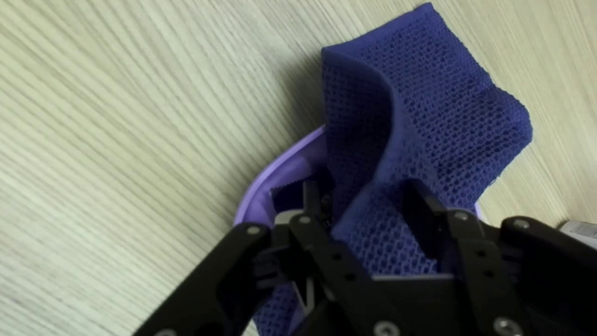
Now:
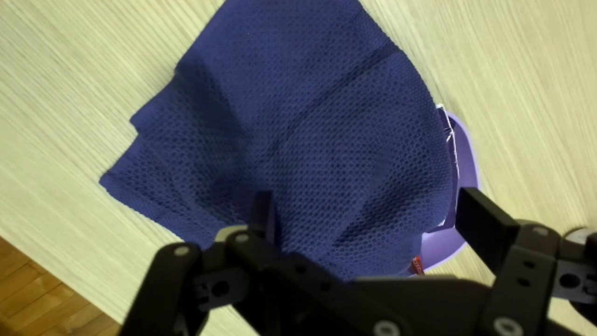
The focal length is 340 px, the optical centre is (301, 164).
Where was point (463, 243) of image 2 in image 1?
hidden
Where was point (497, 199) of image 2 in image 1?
[484, 208]
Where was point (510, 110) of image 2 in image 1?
hidden
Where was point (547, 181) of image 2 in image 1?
[524, 175]
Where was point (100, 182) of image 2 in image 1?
out of view
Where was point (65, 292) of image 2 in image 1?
out of view
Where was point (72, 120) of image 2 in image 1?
out of view
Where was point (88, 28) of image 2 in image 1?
out of view
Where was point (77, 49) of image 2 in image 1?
out of view
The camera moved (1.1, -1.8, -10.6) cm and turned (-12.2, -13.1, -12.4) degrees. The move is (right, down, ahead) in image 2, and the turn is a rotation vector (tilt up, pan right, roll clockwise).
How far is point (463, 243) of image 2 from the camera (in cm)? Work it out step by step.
Same point in image 1: hidden, so can't triangulate
Depth by eye ≈ 36.3 cm
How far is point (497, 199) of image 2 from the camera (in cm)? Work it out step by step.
Same point in image 1: (484, 208)
Lens distortion: small
Corrected for the turn = (484, 208) rotated by (12.2, 13.1, 12.4) degrees = (586, 190)
Disparity in x = 586 − 497 = 89 px
Pixels from centre = 586 − 301 = 285 px
Depth = (focal length × move right − pixels from centre × move ahead) ÷ disparity = (340 × 1.1 − 285 × (-10.6)) ÷ 89 = (374 − (-3021)) ÷ 89 = 3395 ÷ 89 = 38.1 cm
